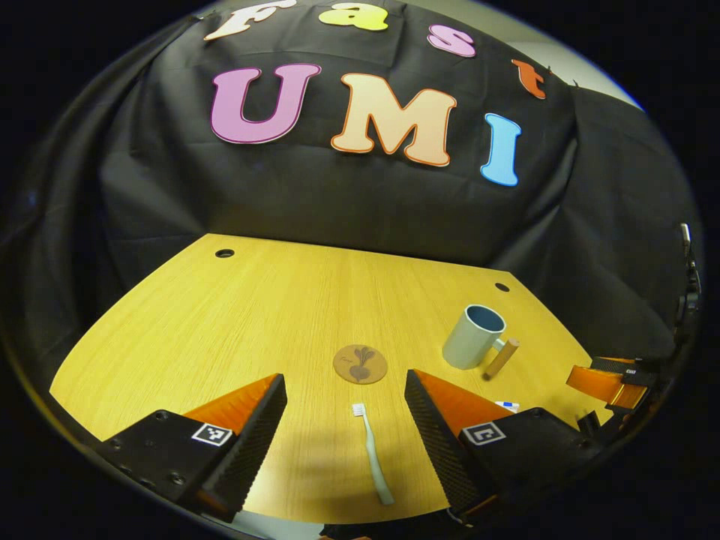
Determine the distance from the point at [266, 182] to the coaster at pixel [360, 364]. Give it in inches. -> I'd say 22.0 inches.
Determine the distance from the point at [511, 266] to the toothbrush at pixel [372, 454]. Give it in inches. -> I'd say 32.6 inches.
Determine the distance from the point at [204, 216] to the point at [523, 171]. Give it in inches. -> I'd say 41.0 inches.
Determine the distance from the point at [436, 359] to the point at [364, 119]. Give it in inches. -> I'd say 25.7 inches.
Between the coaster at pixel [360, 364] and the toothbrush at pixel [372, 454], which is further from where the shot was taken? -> The coaster is the more distant one.
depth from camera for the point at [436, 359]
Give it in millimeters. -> The point at [436, 359] sits about 359 millimeters away.
